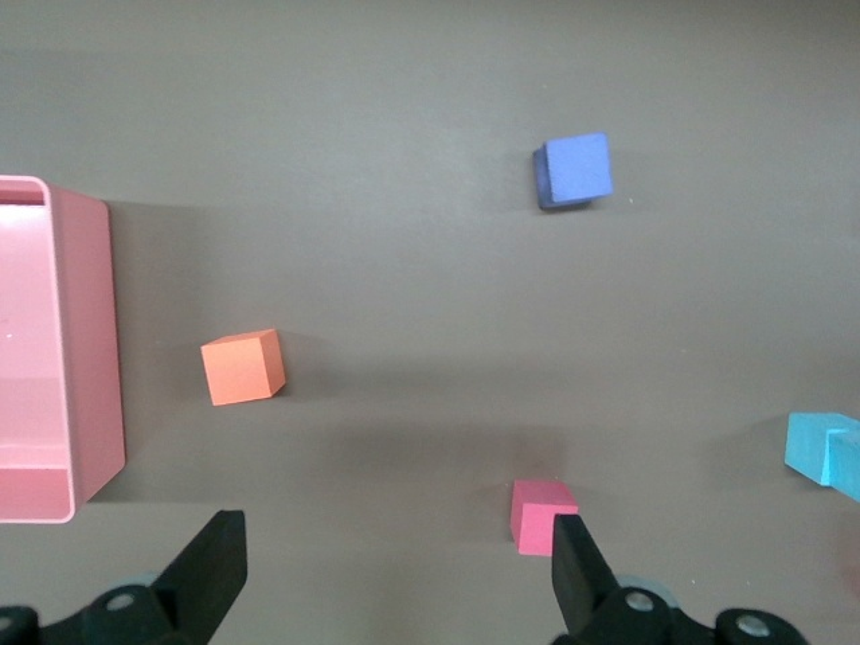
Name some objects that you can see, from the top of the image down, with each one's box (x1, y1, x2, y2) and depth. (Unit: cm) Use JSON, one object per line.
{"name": "blue cube", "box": [533, 133, 613, 210], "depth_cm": 49.7}
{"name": "pink plastic bin", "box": [0, 175, 125, 523], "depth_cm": 58.0}
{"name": "orange cube", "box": [202, 329, 286, 406], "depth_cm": 51.6}
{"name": "light blue cube", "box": [785, 413, 860, 501], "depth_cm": 54.7}
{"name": "pink cube", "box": [511, 480, 579, 556], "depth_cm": 54.9}

